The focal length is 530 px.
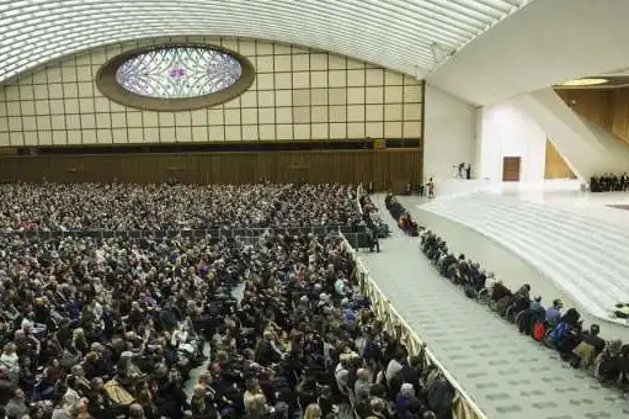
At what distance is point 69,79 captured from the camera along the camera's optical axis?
36729 mm

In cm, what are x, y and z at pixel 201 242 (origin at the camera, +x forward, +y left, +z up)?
(1590, 342, -99)

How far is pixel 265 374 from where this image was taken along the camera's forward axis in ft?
21.7

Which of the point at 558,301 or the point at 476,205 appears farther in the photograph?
the point at 476,205

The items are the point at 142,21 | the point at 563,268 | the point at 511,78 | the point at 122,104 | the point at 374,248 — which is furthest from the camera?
the point at 122,104

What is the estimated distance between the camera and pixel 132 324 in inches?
349

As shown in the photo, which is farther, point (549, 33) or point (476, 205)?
point (476, 205)

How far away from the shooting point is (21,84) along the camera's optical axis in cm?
3734

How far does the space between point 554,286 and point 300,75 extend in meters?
25.8

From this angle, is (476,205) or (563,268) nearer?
(563,268)

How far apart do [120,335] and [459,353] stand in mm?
5576

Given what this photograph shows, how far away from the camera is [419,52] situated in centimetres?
2574

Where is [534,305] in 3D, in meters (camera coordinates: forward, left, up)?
(9.35, -3.89, -1.69)

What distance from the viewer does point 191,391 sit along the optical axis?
24.9 ft

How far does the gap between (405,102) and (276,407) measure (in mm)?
30859

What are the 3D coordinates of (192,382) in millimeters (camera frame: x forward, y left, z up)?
(7976, 1860, -2642)

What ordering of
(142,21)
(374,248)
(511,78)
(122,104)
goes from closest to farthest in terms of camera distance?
(374,248) < (511,78) < (142,21) < (122,104)

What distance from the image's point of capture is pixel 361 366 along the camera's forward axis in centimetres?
656

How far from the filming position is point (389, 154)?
34769mm

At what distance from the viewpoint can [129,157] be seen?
37021 mm

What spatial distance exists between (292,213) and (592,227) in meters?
10.00

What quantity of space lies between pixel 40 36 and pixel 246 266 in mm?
25742

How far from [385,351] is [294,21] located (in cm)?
2303
